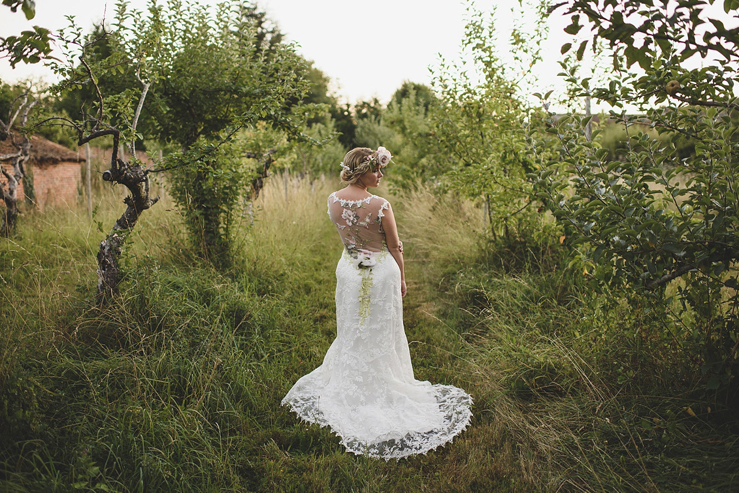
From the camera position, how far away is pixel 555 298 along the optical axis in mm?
5018

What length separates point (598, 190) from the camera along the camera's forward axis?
2858 millimetres

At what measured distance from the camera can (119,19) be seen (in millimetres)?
4709

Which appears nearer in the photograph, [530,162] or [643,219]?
[643,219]

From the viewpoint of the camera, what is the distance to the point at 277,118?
5.88 metres

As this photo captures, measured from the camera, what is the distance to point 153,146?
27.1 feet

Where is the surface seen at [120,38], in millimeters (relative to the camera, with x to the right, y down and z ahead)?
(-2959, -2476, 5047)

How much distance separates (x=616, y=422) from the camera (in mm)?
2986

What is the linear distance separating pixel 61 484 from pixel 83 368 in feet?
3.47

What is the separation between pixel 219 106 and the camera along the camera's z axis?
5923mm

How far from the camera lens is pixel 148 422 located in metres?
2.84

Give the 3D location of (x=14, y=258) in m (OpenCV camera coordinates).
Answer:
(-4.68, 0.16, 5.59)

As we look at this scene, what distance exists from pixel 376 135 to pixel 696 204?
2726cm

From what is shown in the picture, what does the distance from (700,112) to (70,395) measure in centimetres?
466

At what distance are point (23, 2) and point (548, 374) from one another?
411 centimetres

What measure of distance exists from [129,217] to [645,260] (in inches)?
169

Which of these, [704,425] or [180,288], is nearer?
[704,425]

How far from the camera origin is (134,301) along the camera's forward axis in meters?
3.96

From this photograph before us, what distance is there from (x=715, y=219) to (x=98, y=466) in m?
3.73

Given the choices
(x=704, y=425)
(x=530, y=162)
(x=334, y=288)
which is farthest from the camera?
(x=334, y=288)

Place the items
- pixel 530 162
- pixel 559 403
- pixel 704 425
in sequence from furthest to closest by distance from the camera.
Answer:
1. pixel 530 162
2. pixel 559 403
3. pixel 704 425

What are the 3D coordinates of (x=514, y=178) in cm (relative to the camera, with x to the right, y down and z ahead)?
(198, -93, 587)

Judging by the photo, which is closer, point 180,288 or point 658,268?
point 658,268
